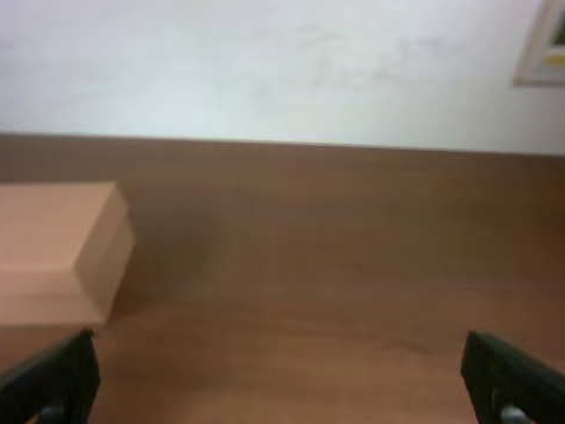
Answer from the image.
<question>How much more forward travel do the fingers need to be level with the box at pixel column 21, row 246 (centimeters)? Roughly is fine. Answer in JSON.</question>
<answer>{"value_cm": 25}</answer>
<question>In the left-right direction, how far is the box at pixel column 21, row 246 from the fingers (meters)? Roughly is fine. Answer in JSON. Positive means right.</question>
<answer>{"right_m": -0.26}</answer>
